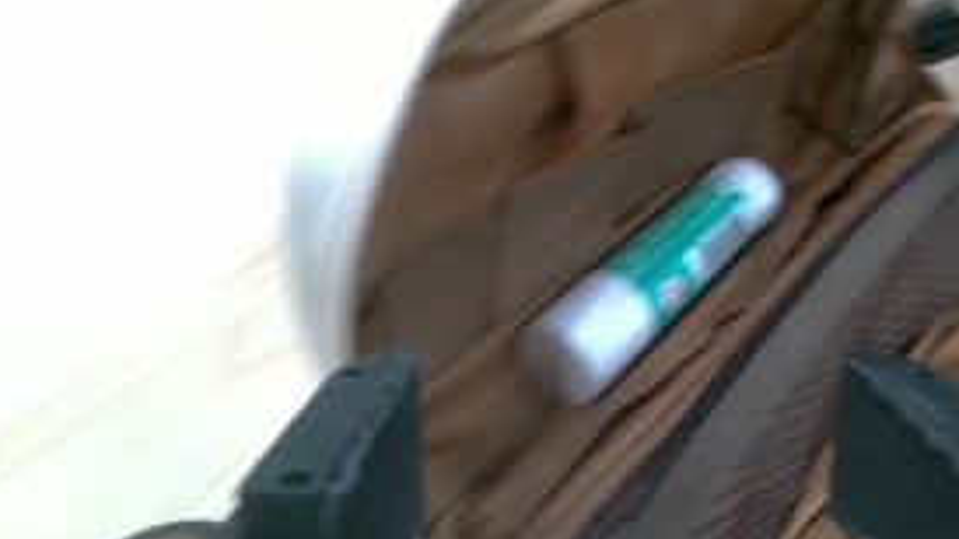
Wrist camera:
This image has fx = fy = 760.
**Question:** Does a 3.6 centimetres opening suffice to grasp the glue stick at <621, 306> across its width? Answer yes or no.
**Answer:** Yes

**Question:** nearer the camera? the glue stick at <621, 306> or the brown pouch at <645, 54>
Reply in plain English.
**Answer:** Of the glue stick at <621, 306> and the brown pouch at <645, 54>, the camera is closer to the brown pouch.

